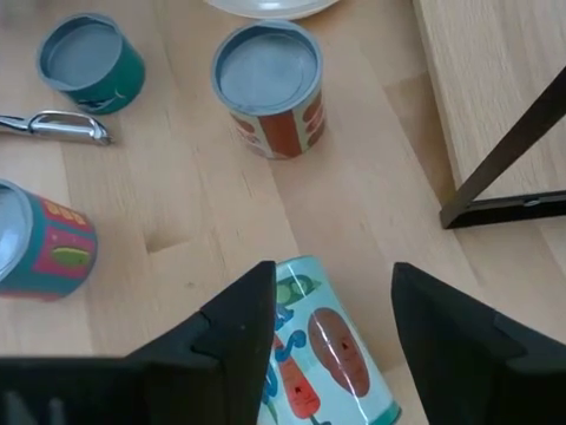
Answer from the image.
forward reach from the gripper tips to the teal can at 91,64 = 18.9 centimeters
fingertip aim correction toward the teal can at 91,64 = left: 15.8 centimeters, up: 5.9 centimeters
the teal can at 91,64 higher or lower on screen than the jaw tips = higher
